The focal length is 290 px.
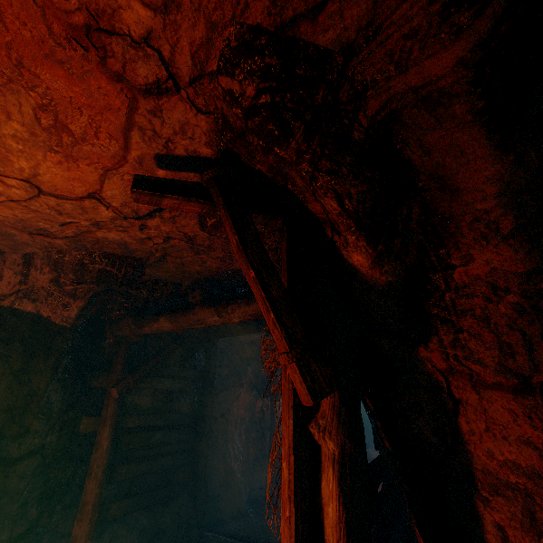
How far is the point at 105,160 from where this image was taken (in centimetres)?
247

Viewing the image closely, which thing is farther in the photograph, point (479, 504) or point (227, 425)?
point (227, 425)

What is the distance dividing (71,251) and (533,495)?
5229mm

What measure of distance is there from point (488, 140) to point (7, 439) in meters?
6.44

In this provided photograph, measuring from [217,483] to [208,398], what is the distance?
90.4 inches

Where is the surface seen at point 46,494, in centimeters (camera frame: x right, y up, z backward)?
(-350, -347, -456)

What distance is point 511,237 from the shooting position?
179 cm

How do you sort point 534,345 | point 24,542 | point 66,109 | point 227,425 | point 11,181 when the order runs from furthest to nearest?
point 227,425
point 24,542
point 11,181
point 66,109
point 534,345

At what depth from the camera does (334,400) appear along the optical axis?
72.7 inches

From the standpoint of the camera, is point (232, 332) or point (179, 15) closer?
point (179, 15)

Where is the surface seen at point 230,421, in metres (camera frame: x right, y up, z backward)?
(-1.16, -4.25, -8.34)

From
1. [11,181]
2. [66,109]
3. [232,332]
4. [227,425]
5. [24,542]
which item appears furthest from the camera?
[227,425]

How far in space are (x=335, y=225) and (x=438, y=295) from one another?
2.88 feet

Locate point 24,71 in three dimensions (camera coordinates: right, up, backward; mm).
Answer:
(-1509, 1222, -1723)

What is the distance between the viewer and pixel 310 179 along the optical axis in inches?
79.5

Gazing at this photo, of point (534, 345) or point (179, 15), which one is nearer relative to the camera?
point (179, 15)

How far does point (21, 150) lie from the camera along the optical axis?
2312 millimetres

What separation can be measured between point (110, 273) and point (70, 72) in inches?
125

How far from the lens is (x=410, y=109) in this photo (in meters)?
1.83

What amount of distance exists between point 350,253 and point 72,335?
4802 millimetres

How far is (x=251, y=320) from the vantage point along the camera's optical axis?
157 inches

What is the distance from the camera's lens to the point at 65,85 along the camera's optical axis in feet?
6.02

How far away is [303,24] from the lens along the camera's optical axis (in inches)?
62.2
